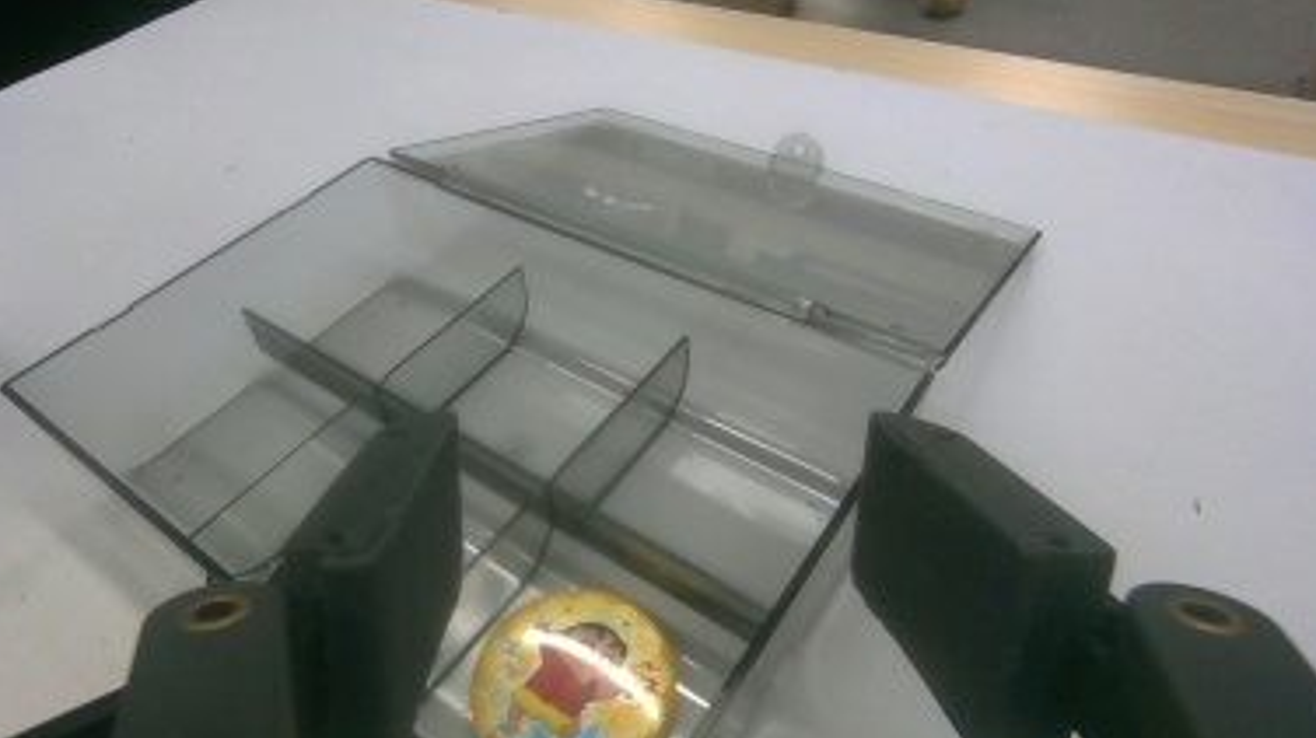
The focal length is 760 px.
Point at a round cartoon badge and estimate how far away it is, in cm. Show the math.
Position in the image: (575, 680)
Edge pixels: (474, 690), (673, 690)
Apparent size = 673 − 474 = 199 px
Actual size ≈ 4.2 cm
Depth = focal length × actual size / apparent size = 760 × 4.2 / 199 = 16.0 cm
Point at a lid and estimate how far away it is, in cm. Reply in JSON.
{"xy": [855, 257], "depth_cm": 26.2}
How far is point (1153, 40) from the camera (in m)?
1.865
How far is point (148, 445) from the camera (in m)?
0.224
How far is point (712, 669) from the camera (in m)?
0.163
